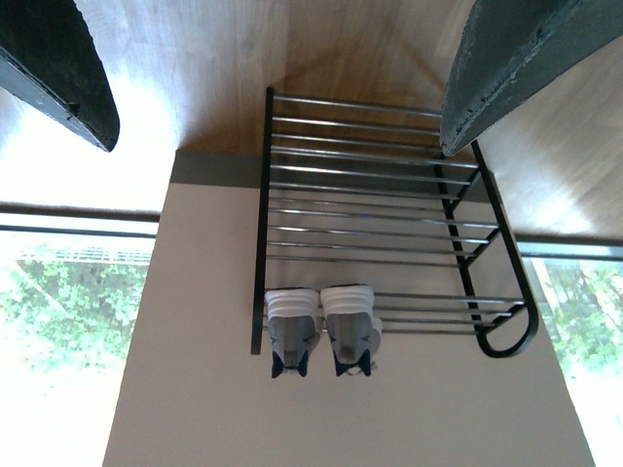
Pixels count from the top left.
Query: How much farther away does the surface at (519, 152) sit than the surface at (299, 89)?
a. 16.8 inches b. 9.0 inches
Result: b
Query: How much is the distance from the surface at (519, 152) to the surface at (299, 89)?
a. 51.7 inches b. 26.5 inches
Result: b
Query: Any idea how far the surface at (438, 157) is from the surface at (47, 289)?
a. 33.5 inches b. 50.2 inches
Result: b
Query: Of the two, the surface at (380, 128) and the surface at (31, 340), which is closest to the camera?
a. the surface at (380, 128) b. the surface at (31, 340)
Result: a
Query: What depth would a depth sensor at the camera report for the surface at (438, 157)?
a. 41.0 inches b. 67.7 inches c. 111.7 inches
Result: a
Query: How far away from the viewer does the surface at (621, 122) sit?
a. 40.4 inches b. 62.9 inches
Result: a
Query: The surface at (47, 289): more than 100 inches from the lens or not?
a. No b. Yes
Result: a
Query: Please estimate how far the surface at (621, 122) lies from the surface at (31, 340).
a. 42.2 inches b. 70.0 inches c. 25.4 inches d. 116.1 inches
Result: b
